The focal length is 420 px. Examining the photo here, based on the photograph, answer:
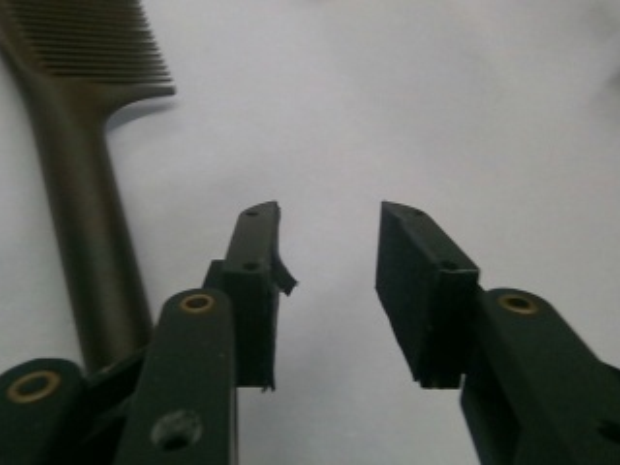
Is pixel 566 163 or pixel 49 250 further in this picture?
pixel 566 163

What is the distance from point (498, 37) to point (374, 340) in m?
0.206

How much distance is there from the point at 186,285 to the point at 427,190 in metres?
0.115

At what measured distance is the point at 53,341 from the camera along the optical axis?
110 millimetres

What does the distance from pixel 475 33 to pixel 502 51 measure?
0.021 metres

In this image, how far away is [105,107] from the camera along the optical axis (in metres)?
0.127

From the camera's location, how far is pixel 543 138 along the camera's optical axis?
24.5cm

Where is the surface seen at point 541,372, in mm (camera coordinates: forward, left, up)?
(58, -31, -19)

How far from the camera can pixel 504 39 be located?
260 mm

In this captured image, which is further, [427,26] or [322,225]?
[427,26]

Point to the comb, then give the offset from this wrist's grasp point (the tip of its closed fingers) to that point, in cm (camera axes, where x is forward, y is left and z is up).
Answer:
[84,194], offset (0.1, 6.6, 1.3)

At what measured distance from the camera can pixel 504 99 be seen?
0.240m

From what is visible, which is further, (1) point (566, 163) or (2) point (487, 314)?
(1) point (566, 163)

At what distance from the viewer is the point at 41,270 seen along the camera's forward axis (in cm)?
11.4

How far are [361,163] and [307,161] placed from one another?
0.026m

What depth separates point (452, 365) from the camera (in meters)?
0.082

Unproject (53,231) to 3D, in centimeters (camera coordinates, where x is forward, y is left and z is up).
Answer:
(11.8, 7.5, 0.0)

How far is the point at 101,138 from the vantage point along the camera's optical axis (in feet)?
0.402
